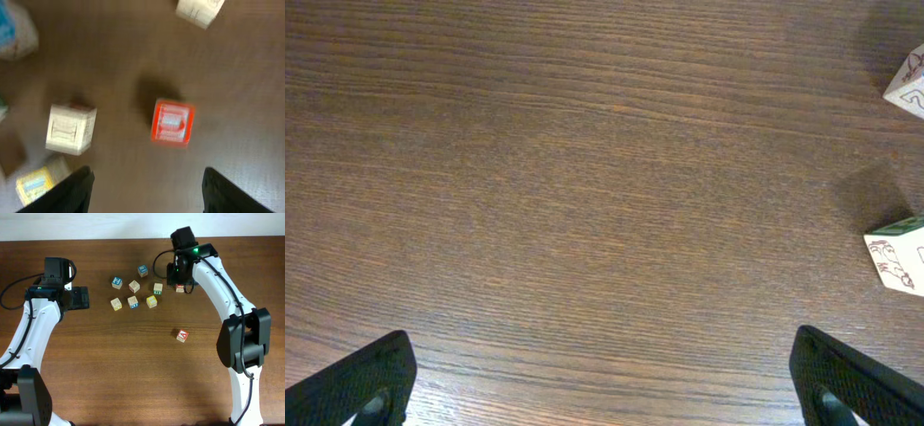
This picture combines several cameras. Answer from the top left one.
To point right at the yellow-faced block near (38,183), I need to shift 91 millimeters left and 56 millimeters down.
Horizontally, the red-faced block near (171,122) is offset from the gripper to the right.
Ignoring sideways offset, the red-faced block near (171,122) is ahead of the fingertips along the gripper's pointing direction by 61 millimeters.
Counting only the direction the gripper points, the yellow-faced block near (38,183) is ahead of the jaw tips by 47 millimeters.
